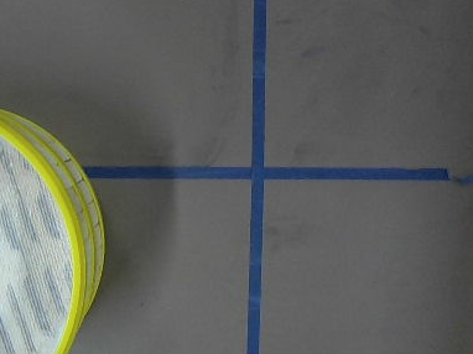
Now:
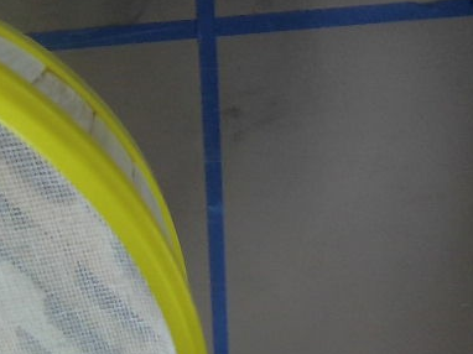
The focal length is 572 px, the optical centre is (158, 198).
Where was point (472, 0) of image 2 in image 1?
[446, 170]
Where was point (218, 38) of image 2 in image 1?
[265, 181]
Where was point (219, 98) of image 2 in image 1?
[263, 220]
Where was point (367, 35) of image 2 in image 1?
[369, 187]
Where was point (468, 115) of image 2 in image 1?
[446, 250]
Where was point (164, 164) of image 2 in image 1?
[221, 262]
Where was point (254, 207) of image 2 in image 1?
[284, 301]
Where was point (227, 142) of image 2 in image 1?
[267, 251]
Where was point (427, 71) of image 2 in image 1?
[414, 215]
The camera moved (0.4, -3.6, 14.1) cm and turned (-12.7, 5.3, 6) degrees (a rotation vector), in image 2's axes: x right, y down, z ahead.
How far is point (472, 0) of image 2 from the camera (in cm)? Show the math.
In image 1: (446, 170)
Lens distortion: small
With the camera's turn undone = (446, 170) rotated by (12.7, -5.3, -6) degrees = (382, 16)
Disparity in x = 382 - 472 = -90 px
Pixels from centre = 382 - 158 = 224 px
Depth = (focal length * move right - pixels from centre * move ahead) / disparity = (572 * 0.4 - 224 * 14.1) / (-90) = (228.8 - 3158.4) / (-90) = -2929.6 / (-90) = 32.6 cm
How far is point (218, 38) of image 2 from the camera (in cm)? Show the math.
In image 1: (265, 181)
Lens distortion: small
With the camera's turn undone = (265, 181) rotated by (12.7, -5.3, -6) degrees = (204, 44)
Disparity in x = 204 - 218 = -14 px
Pixels from centre = 204 - 158 = 46 px
Depth = (focal length * move right - pixels from centre * move ahead) / disparity = (572 * 0.4 - 46 * 14.1) / (-14) = (228.8 - 648.6) / (-14) = -419.8 / (-14) = 30.0 cm
